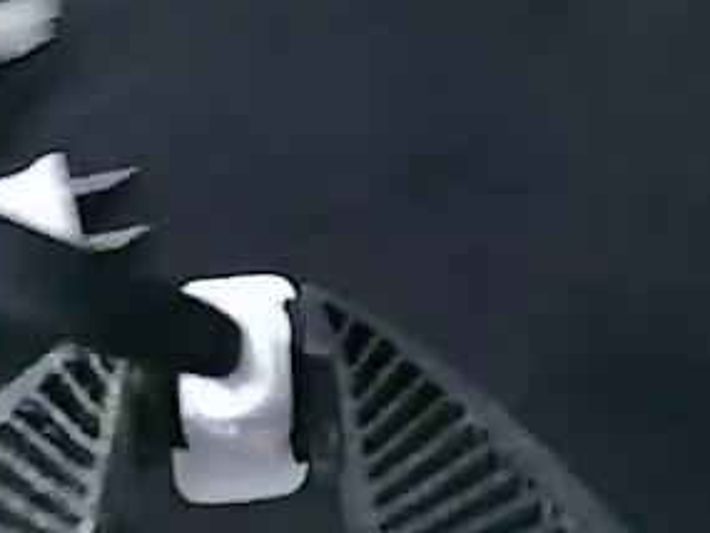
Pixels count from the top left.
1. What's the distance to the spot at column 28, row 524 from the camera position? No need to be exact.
Estimated at 10 cm.
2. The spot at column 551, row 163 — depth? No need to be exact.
I'd say 23 cm.
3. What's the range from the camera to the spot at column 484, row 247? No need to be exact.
Estimated at 22 cm.
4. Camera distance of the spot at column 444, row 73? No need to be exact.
Depth: 23 cm.
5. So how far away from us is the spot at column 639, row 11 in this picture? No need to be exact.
It's roughly 24 cm from the lens.
